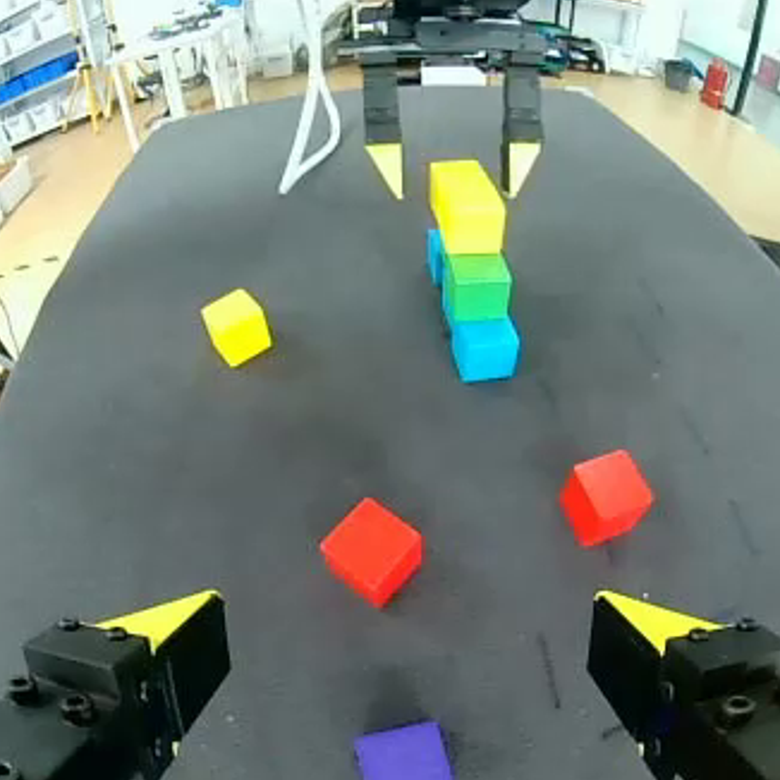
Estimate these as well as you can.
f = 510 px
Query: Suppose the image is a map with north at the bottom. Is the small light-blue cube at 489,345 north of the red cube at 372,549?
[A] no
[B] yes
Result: A
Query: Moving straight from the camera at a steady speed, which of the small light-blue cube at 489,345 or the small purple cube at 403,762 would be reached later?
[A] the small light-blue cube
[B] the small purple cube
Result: A
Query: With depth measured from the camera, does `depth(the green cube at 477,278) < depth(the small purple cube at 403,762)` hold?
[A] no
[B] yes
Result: A
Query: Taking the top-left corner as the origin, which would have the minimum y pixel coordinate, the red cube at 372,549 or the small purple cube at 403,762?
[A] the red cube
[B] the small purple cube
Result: A
